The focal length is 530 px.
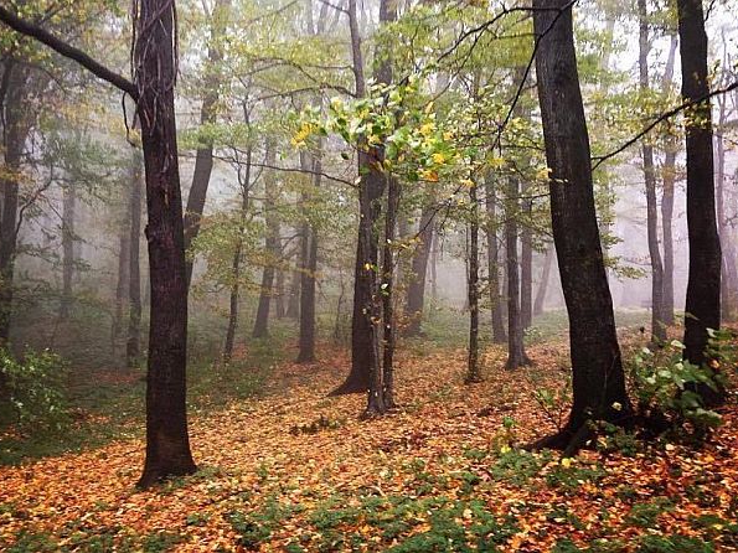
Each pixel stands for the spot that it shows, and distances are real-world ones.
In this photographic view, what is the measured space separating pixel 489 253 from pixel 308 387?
6.14 meters

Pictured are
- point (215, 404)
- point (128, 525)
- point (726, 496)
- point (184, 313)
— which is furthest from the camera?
point (215, 404)

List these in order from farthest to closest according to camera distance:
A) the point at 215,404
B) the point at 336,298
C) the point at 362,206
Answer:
the point at 336,298, the point at 215,404, the point at 362,206

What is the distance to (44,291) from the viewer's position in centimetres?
1431

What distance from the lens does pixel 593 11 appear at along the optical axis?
19.2 m

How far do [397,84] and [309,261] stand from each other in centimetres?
1501

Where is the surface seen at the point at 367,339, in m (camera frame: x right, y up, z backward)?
(-0.04, -1.53, -13.02)

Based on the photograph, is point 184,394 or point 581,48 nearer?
point 184,394

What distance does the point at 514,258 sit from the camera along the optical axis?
13659mm

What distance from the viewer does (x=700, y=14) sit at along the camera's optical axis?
23.4ft

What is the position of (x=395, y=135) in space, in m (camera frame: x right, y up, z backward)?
(0.17, 0.91, -3.46)

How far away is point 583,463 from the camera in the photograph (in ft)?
19.0

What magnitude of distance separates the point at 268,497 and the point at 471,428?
3525 mm

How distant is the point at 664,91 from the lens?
15100mm

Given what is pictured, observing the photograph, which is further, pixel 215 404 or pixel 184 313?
pixel 215 404

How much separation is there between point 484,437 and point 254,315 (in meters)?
20.2

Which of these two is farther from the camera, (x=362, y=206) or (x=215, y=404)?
(x=215, y=404)

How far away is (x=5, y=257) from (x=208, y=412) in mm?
6743

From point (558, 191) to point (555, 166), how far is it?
0.30 metres

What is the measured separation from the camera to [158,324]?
706 cm

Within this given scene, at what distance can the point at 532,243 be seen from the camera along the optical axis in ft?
46.2

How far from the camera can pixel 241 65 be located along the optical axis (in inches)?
508

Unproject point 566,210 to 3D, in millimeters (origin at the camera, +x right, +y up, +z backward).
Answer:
(2313, 780, -6329)
